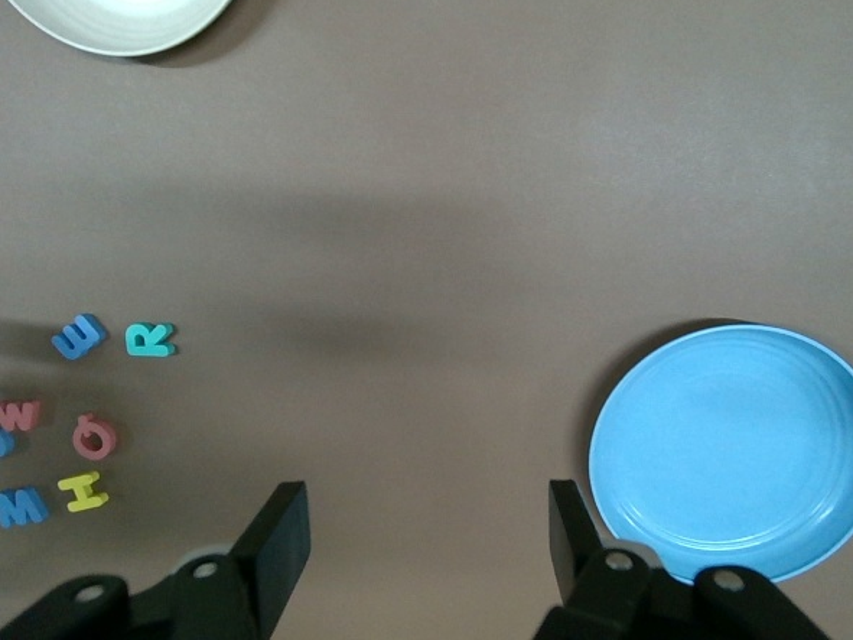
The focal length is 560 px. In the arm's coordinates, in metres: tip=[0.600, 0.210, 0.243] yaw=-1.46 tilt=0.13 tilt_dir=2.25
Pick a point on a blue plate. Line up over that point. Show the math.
Blue plate: pixel (739, 444)
Where the gripper would land: (484, 314)
Offset right in the picture ≈ 0.184 m
Offset up in the picture ≈ -0.093 m
Picture right, in the arm's axes = (cos(yaw), sin(yaw)) = (cos(-1.46), sin(-1.46)) = (0.111, -0.994)
Picture up, in the arm's axes = (-sin(yaw), cos(yaw)) = (0.994, 0.111)
Move = offset right × picture right + offset up × picture up = 0.184 × (0.111, -0.994) + (-0.093) × (0.994, 0.111) = (-0.072, -0.193) m
Target = tip + move = (0.600, 0.210) + (-0.072, -0.193) = (0.528, 0.017) m
Length of the move = √((-0.072)² + (-0.193)²) = 0.206 m
Lined up to begin with (within 0.02 m)? 0.206 ≥ 0.02, so no
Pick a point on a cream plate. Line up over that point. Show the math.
Cream plate: pixel (110, 0)
Where the gripper would land: (484, 314)
Offset right in the picture ≈ -0.256 m
Offset up in the picture ≈ 0.222 m
Picture right, in the arm's axes = (cos(yaw), sin(yaw)) = (cos(-1.46), sin(-1.46)) = (0.111, -0.994)
Picture up, in the arm's axes = (-sin(yaw), cos(yaw)) = (0.994, 0.111)
Move = offset right × picture right + offset up × picture up = -0.256 × (0.111, -0.994) + 0.222 × (0.994, 0.111) = (0.192, 0.279) m
Target = tip + move = (0.600, 0.210) + (0.192, 0.279) = (0.792, 0.489) m
Length of the move = √(0.192² + 0.279²) = 0.339 m
Lined up to begin with (within 0.02 m)? 0.339 ≥ 0.02, so no
